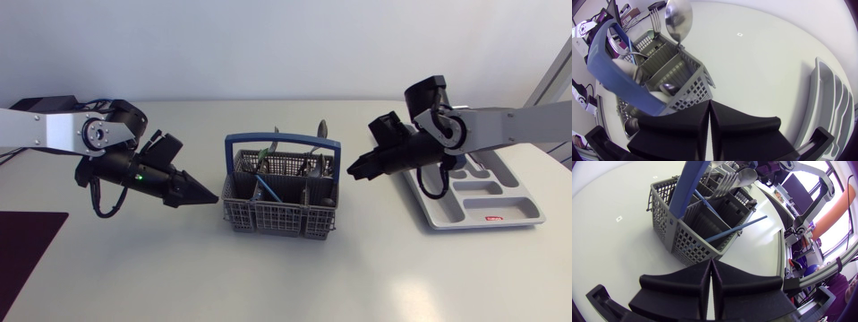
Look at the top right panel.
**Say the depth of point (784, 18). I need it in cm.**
Estimated at 35.0 centimeters.

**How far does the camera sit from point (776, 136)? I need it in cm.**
I'd say 3.5 centimeters.

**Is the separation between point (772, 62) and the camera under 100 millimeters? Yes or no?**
no

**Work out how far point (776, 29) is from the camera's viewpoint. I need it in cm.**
It's 31.0 centimeters away.

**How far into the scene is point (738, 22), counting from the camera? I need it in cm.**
The camera is 35.9 centimeters from point (738, 22).

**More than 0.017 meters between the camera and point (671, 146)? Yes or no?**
yes

